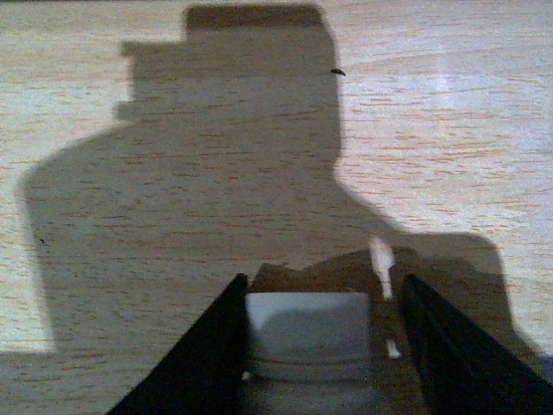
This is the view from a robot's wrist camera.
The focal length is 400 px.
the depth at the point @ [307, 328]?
8 centimetres
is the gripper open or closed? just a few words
open, fingers spread apart
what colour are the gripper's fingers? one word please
black
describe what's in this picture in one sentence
a gripper with two dark fingers and a pale grey blocky shape between them is over a light wood-grain surface, with a big shadow cast across it.
